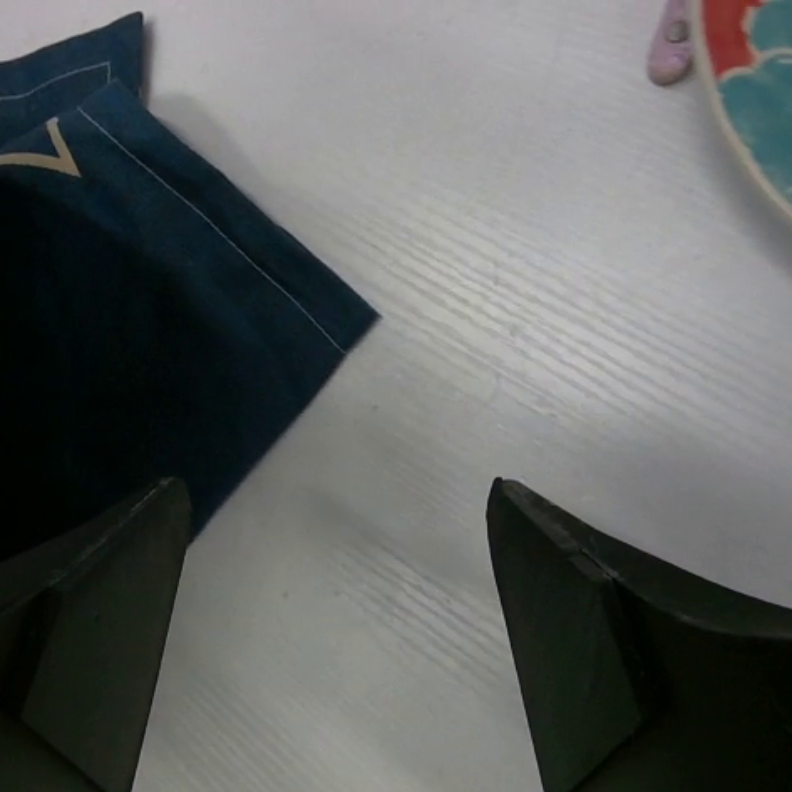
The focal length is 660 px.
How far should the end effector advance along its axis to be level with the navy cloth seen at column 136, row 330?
0.108 m
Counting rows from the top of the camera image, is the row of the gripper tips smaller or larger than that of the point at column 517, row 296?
larger
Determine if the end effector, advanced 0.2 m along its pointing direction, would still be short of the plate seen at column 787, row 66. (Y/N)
N
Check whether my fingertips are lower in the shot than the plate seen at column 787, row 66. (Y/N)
Y
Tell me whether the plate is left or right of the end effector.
right
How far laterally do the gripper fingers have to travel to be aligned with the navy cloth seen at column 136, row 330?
left 0.079 m
